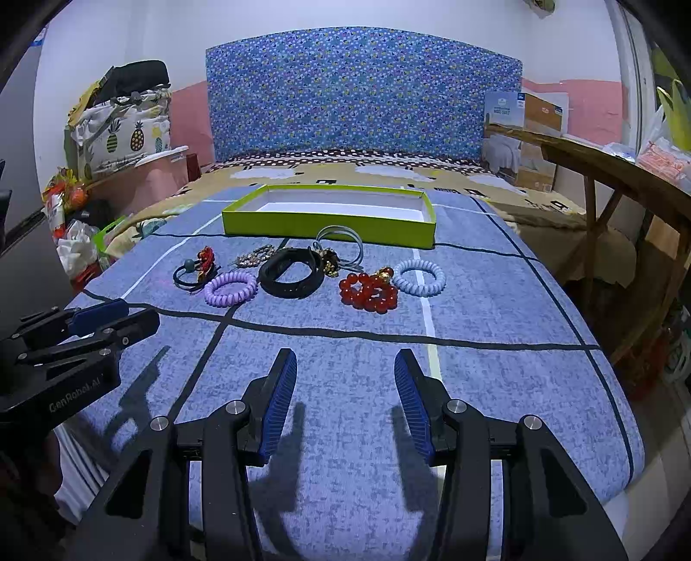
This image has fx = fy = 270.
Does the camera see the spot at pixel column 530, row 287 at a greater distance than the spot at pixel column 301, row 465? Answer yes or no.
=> yes
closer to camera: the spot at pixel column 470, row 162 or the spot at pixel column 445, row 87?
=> the spot at pixel column 445, row 87
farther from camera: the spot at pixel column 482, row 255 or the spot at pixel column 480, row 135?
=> the spot at pixel column 480, row 135
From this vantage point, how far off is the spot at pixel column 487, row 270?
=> roughly 0.262 m
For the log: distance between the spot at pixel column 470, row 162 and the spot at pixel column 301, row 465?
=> roughly 1.715 m
